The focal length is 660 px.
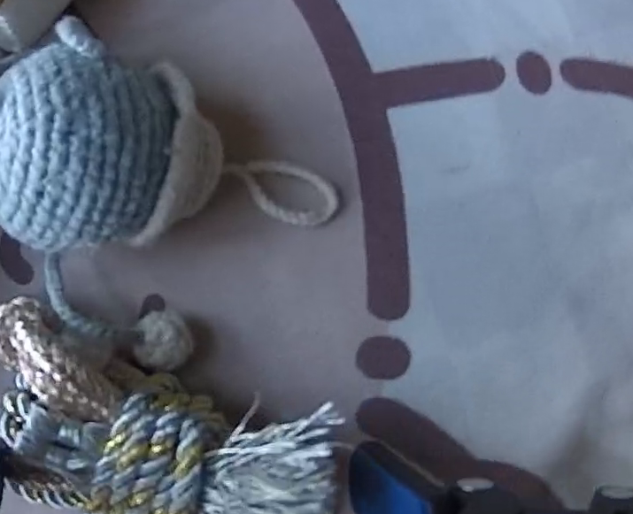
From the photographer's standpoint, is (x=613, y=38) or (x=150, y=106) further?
(x=613, y=38)

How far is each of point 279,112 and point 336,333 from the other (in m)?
0.062

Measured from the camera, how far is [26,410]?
4.99 inches

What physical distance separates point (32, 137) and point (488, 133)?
123 millimetres

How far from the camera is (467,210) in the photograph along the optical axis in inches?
7.05

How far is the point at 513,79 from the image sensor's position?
0.613 feet

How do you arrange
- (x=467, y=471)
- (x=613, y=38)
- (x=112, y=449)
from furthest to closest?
(x=613, y=38) > (x=467, y=471) > (x=112, y=449)

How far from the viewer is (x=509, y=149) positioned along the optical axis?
0.183 m

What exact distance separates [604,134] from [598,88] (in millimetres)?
15

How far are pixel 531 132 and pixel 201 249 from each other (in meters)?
0.101

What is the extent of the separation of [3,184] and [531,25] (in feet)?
0.522

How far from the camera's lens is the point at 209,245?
17.2cm

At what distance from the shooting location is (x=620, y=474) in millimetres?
173

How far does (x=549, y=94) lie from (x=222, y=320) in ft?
0.386

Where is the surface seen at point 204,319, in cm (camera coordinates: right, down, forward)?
(-2.9, 1.6, 16.9)

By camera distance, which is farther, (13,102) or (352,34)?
(352,34)

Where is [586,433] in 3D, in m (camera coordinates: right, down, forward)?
(0.079, 0.048, 0.174)

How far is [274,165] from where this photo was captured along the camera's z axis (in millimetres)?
174

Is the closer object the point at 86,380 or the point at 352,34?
the point at 86,380

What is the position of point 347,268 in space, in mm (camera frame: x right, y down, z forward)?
(8, 3, 174)

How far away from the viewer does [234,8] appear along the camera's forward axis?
183mm

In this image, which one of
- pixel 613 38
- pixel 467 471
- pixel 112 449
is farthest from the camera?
pixel 613 38

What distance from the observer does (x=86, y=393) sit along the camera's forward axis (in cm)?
12.8
